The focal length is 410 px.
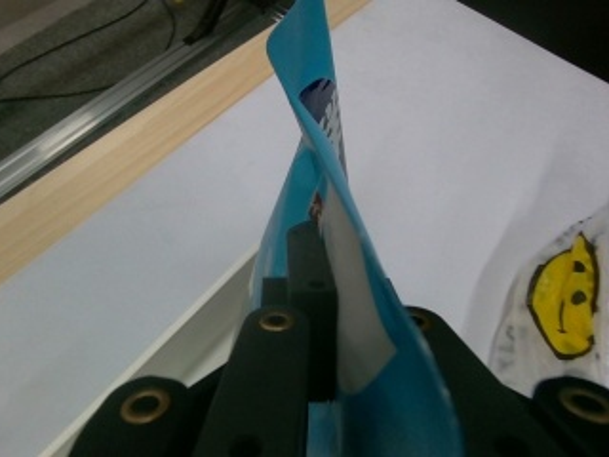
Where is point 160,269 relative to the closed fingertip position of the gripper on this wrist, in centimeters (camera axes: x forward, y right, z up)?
(21.8, -12.2, -2.7)

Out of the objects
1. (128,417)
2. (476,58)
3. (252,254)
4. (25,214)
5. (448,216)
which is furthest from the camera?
(476,58)

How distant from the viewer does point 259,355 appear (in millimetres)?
63

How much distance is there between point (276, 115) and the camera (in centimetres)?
42.8

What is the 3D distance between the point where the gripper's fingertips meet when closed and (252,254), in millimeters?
157

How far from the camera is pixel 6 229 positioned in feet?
1.114

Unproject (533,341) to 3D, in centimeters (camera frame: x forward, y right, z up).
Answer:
(31.6, 17.0, -8.4)

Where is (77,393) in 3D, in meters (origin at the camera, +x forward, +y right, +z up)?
(0.281, -0.161, -0.117)

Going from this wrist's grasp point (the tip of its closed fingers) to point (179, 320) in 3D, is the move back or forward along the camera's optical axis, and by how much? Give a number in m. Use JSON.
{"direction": "forward", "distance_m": 0.121}

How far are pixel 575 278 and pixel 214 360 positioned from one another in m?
0.284

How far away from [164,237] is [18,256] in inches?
4.87

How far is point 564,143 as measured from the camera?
481mm

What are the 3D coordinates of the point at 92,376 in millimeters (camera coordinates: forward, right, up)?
(287, -153, -107)

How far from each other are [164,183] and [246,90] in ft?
0.521

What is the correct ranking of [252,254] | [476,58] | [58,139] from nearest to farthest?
[252,254] < [476,58] < [58,139]

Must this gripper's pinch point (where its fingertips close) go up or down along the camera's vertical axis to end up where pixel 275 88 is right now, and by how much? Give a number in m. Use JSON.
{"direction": "up", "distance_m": 0.158}

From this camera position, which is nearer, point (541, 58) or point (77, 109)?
point (541, 58)

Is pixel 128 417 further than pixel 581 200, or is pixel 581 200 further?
pixel 581 200

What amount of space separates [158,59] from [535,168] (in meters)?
1.220

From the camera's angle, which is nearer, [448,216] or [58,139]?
[448,216]

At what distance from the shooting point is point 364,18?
1.736ft

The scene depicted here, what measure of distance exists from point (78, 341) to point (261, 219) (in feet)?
0.572

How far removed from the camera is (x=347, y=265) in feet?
0.279

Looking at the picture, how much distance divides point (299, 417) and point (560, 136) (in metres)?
0.538

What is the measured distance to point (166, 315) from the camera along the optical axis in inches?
12.44

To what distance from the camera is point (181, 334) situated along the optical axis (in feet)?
0.792

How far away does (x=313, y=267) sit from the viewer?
0.088m
